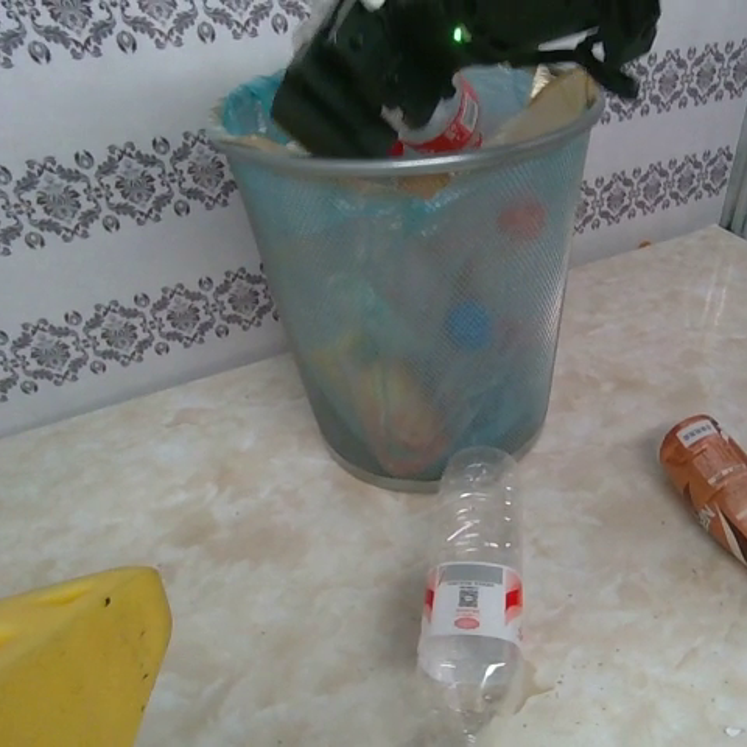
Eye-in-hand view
- is the gripper right of the brown bottle? Return a boolean.
- False
- Down or up in the picture: which way must the brown bottle go to end up at the bin at <411, 312>?
- Up.
- Relative to the brown bottle, which way is the bin at <411, 312> in the photo: right or left?
- Left.
